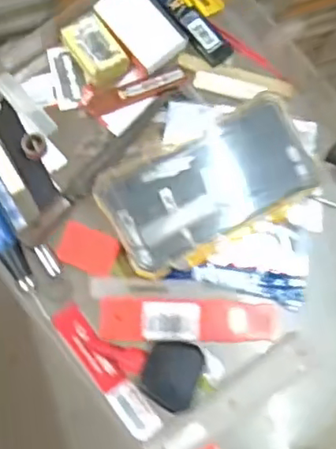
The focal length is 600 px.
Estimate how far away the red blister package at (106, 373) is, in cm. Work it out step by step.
Edges: (69, 305), (160, 429)
Physical span ≈ 9.2 cm
Apparent span = sqrt((160 - 69)^2 + (429 - 305)^2) = 154 px
Depth = focal length * physical span / apparent span = 600 * 9.2 / 154 = 35.8 cm
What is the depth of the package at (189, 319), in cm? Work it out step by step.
Edges: (99, 319), (279, 319)
Physical span ≈ 10.9 cm
Apparent span = 279 - 99 = 180 px
Depth = focal length * physical span / apparent span = 600 * 10.9 / 180 = 36.3 cm
